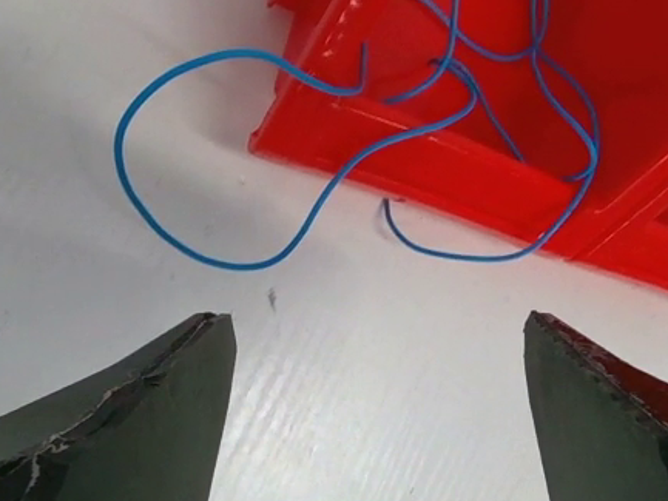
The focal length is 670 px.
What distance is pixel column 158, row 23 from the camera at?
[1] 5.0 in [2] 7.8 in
2
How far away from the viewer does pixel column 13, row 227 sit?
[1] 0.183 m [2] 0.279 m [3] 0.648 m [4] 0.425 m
1
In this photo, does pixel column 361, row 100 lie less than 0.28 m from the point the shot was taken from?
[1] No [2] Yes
2
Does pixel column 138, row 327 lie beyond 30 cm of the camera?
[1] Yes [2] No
2
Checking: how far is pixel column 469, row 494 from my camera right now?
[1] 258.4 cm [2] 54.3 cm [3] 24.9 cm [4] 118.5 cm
3
